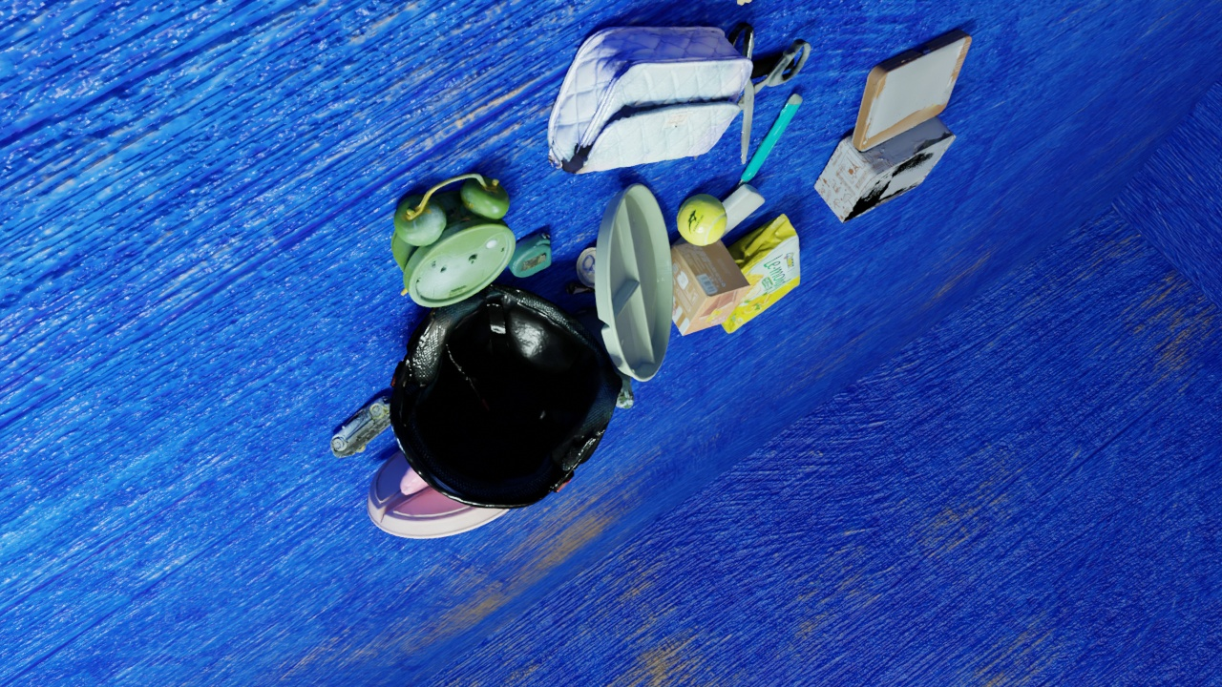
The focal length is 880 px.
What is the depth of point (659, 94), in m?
0.80
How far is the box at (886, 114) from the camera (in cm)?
126.0
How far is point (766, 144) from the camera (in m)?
1.12
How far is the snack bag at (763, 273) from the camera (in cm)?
140.1
